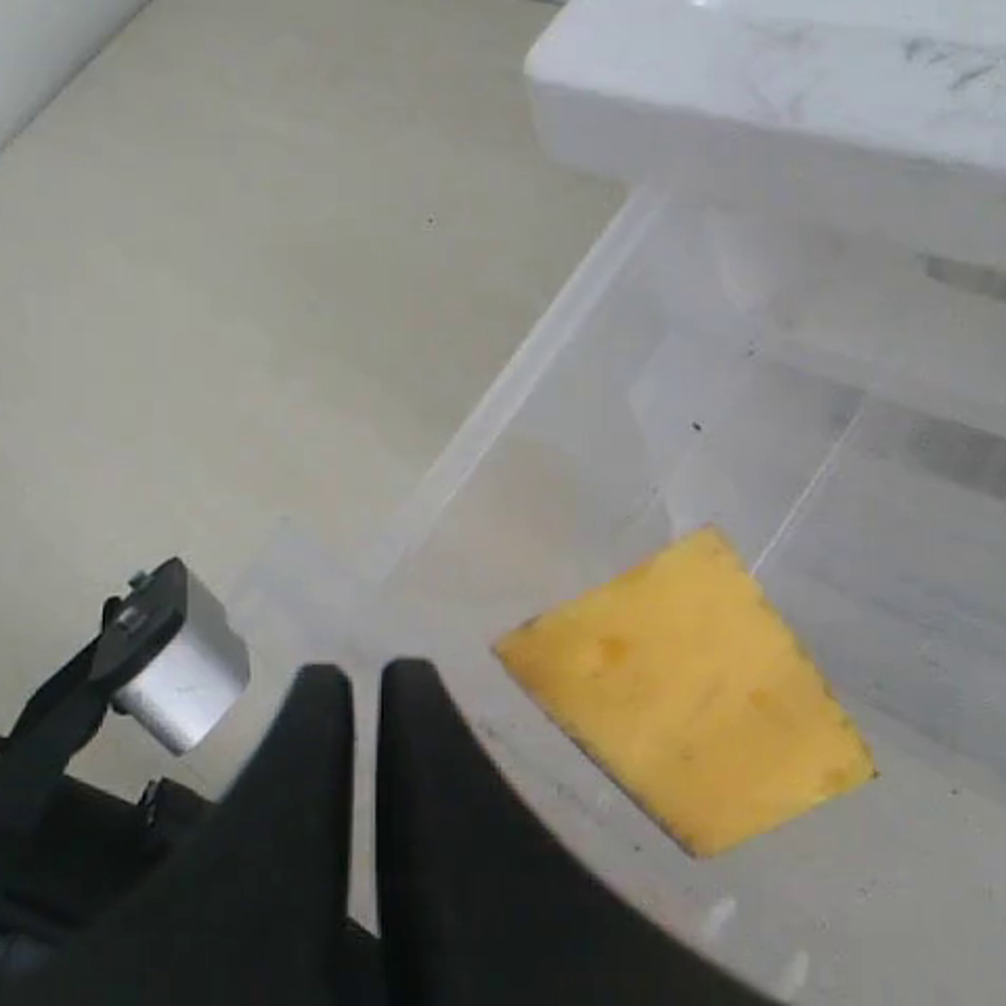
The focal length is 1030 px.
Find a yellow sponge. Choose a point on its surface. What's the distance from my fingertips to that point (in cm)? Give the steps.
Where the fingertips would meet: pixel (363, 732), depth ≈ 12.0 cm
Yellow sponge: pixel (686, 715), depth ≈ 15.0 cm
Ahead = object depth − fingertip depth = 15.0 − 12.0 = 3.0 cm
Right of the fingertips ≈ 4.7 cm
Down from the fingertips ≈ 0.5 cm
Straight-line distance = √(ahead² + right² + down²) = √(3.0² + 4.7² + 0.5²) = 5.6 cm
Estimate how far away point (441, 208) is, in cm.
50.5
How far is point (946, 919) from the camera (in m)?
0.280
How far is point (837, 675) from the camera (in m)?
0.326
